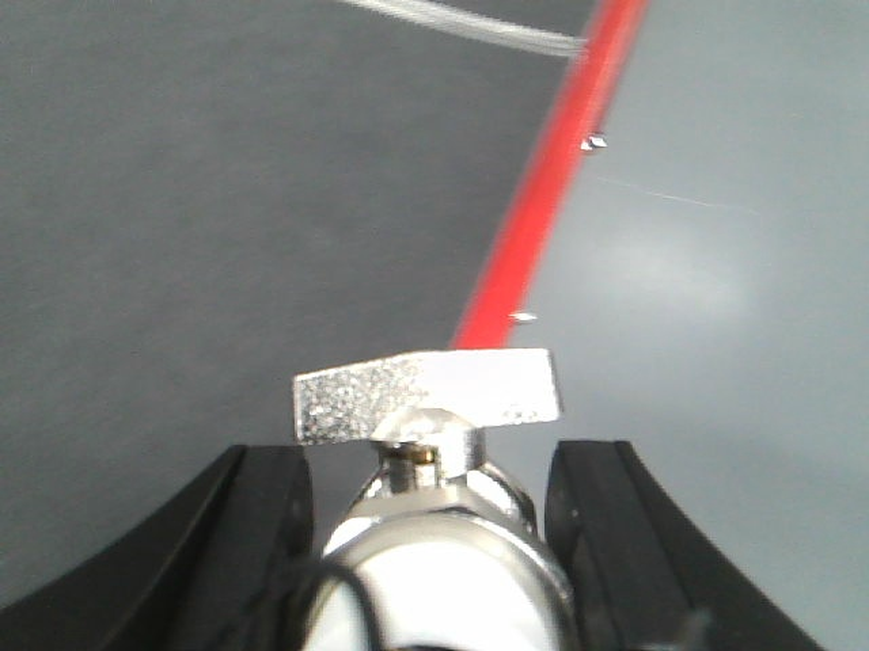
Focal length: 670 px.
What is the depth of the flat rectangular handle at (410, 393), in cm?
14.6
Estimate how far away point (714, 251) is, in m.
1.38
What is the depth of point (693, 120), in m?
1.56
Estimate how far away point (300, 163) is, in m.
0.55
